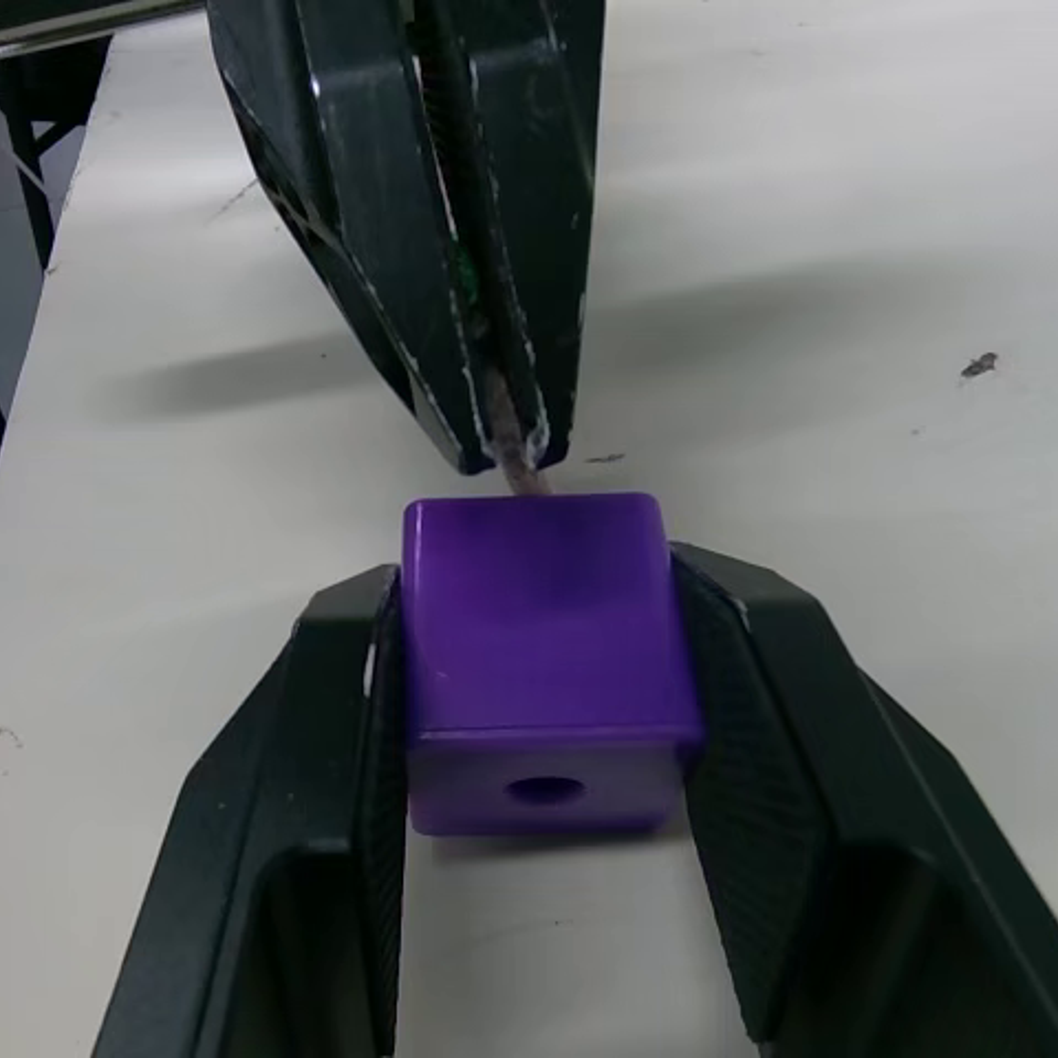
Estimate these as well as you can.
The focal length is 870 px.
Edge to edge, how wide is the purple block?
roughly 26 mm
How far does the purple block lie from the point of view of this shot?
roughly 83 mm
